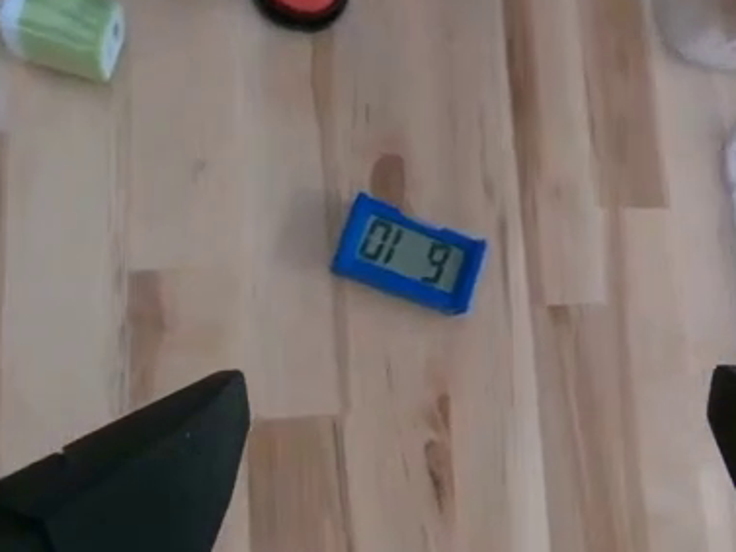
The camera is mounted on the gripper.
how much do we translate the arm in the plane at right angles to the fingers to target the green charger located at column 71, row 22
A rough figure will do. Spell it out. left six inches / up three inches
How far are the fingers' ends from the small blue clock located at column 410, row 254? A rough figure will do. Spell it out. seven inches
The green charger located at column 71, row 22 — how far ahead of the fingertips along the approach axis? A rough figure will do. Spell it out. six inches
